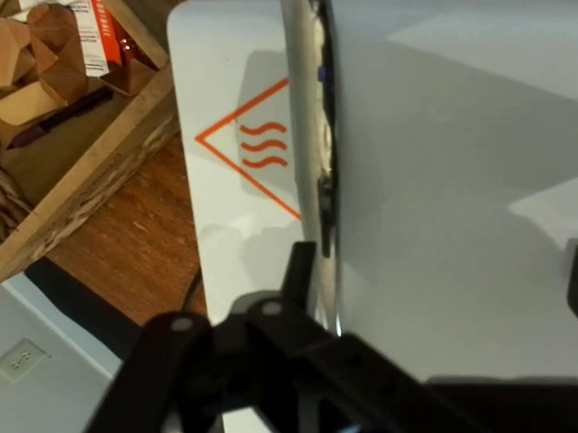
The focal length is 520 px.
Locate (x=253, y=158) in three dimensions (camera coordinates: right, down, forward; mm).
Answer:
(-12, -20, 184)

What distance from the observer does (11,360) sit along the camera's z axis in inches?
65.59

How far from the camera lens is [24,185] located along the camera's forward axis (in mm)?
503

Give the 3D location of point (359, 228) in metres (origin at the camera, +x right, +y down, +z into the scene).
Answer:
(0.025, 0.004, 0.179)

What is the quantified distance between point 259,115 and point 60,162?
0.356 meters

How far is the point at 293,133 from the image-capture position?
0.169 meters

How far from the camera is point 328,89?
6.26 inches

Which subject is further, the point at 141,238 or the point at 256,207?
the point at 141,238

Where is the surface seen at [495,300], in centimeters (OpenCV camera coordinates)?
(7.2, 2.9, 17.3)

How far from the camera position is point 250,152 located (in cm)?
18.3

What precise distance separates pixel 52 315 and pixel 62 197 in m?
1.675

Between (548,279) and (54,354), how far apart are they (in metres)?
1.864

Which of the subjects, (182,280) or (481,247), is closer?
(481,247)

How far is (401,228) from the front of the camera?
6.84 inches

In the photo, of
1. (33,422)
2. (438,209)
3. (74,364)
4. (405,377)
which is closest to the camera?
(405,377)

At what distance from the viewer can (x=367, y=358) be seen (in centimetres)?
9.3

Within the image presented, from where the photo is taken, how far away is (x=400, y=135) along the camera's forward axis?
16.0cm

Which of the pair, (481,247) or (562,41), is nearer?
(562,41)

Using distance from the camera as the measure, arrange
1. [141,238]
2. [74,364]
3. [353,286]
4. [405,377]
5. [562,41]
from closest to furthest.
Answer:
[405,377] < [562,41] < [353,286] < [141,238] < [74,364]

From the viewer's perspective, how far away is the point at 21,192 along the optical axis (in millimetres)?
505

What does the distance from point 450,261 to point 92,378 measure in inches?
72.73

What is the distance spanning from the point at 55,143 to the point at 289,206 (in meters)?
0.351

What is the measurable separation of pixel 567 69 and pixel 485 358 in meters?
0.105
